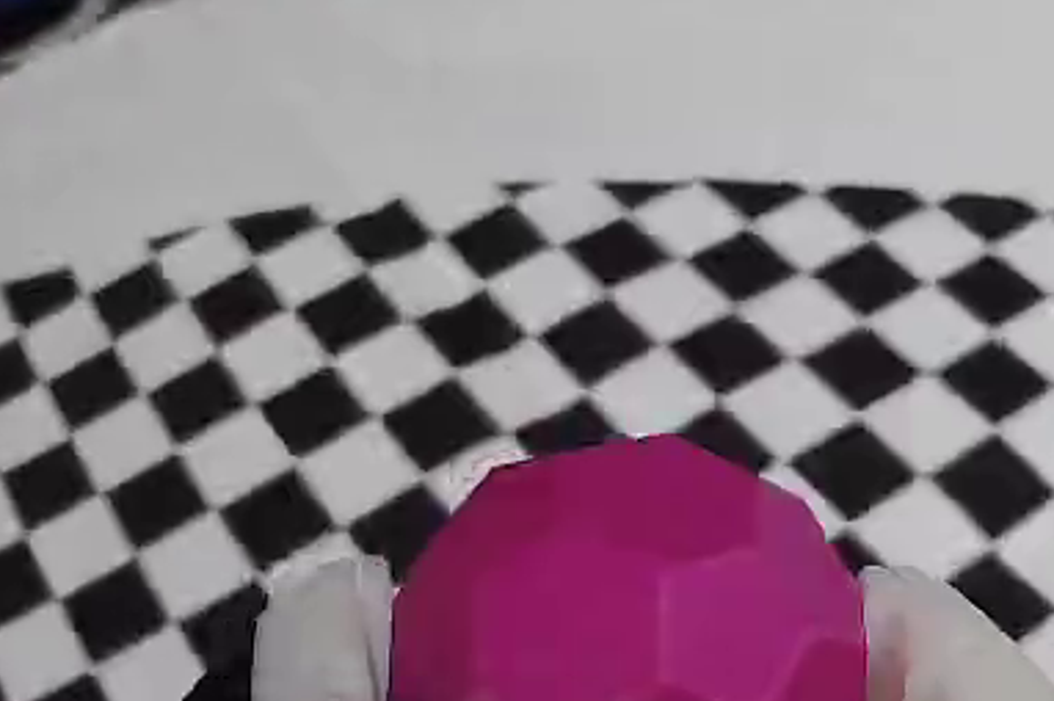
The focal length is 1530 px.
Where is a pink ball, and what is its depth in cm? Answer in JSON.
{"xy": [627, 658], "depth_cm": 10.3}
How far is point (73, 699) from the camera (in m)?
0.27
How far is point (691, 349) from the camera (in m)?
0.33
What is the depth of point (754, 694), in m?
0.10
